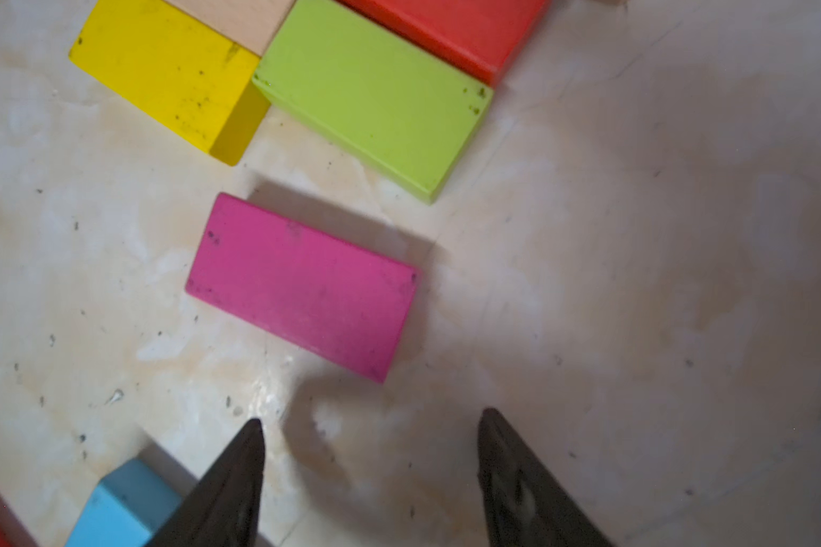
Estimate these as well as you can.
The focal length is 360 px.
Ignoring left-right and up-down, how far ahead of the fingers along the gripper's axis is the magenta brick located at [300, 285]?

Approximately 1.7 cm.

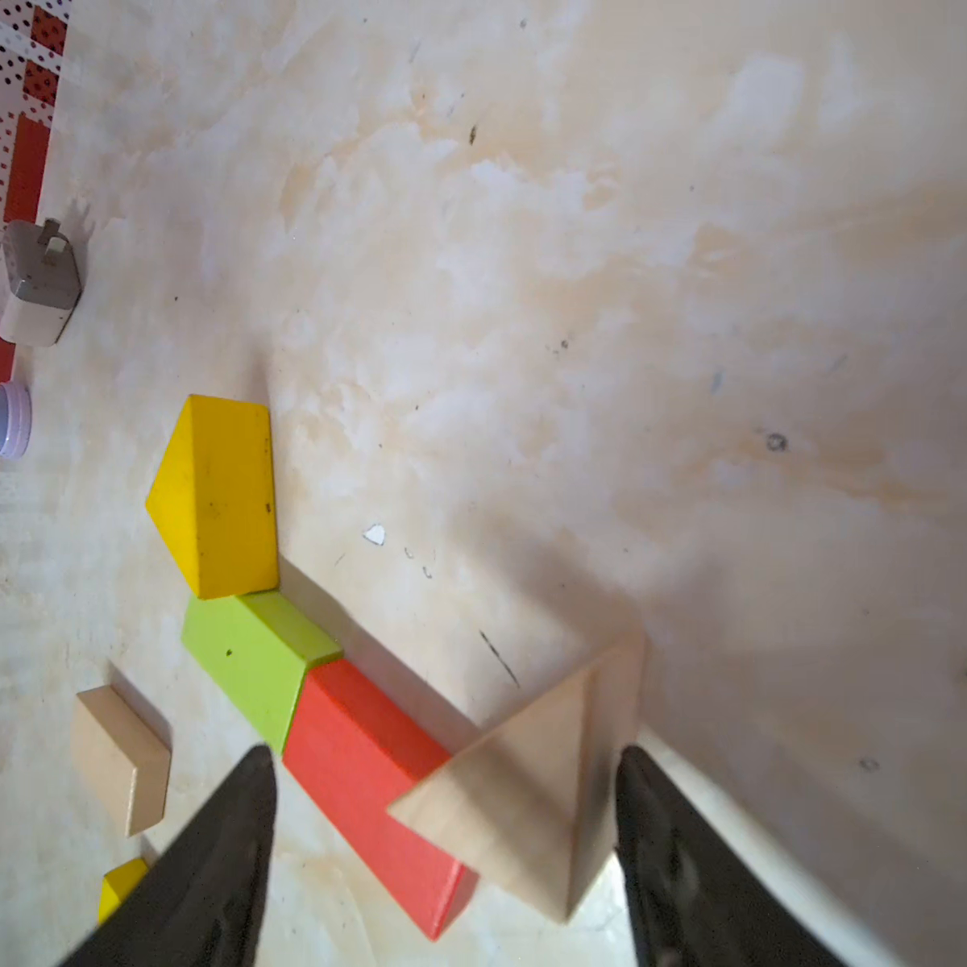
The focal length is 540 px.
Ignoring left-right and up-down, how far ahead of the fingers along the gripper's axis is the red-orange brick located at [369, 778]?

Approximately 2.6 cm.

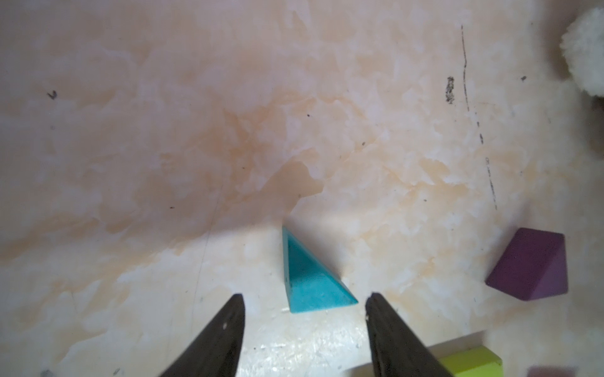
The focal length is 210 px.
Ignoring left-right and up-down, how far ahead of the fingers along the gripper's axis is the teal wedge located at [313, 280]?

Approximately 2.0 cm.

